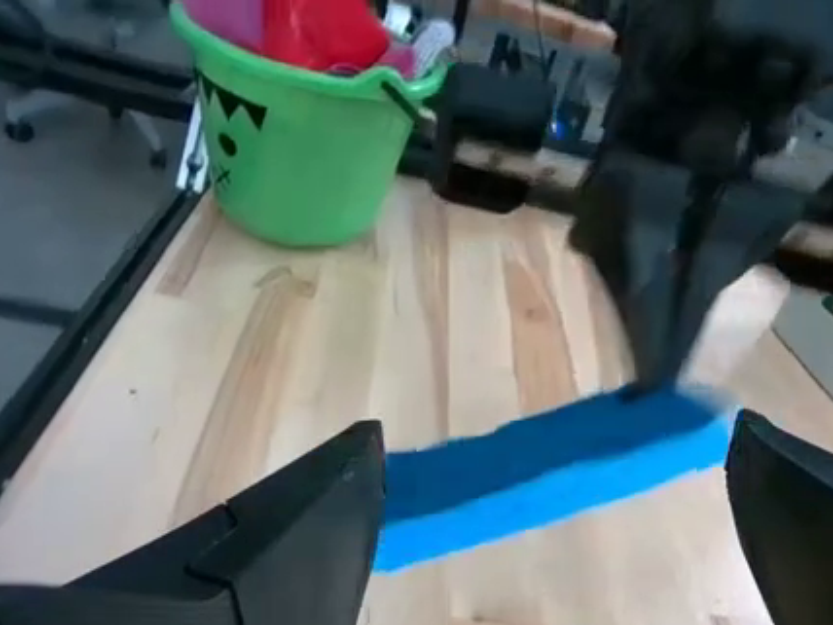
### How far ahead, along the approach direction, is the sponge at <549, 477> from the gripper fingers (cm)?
The sponge at <549, 477>: 6.1 cm.

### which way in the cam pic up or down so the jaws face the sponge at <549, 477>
Looks like down.

